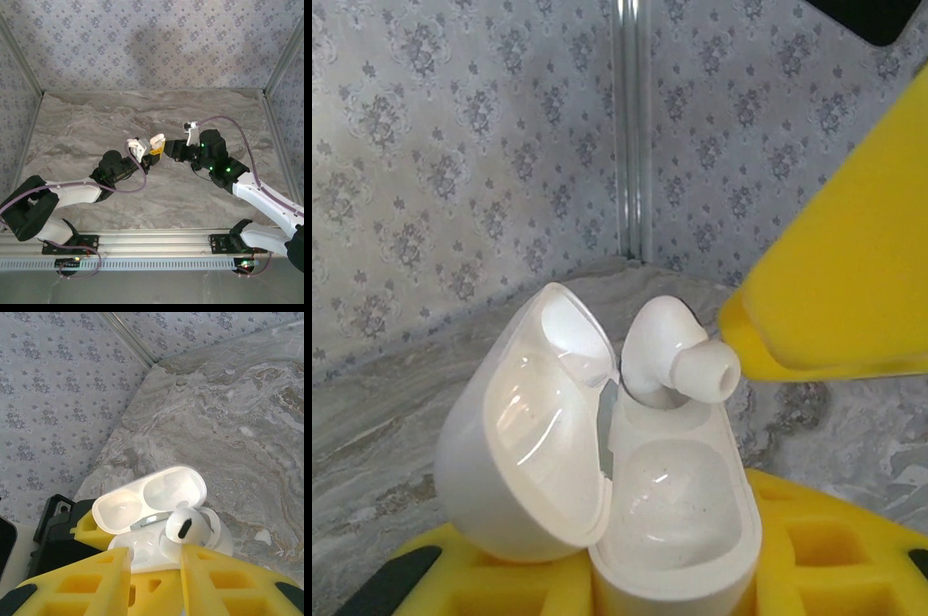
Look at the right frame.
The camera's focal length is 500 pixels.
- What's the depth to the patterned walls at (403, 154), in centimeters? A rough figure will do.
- Close to 55 cm.
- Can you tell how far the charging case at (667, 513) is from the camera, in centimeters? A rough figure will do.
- It's 6 cm away.
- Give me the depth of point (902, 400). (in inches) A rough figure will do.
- 18 in or so.
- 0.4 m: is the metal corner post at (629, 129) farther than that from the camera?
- Yes
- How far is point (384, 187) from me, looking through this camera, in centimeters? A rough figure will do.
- That's 54 cm.
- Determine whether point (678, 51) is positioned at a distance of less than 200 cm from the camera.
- Yes
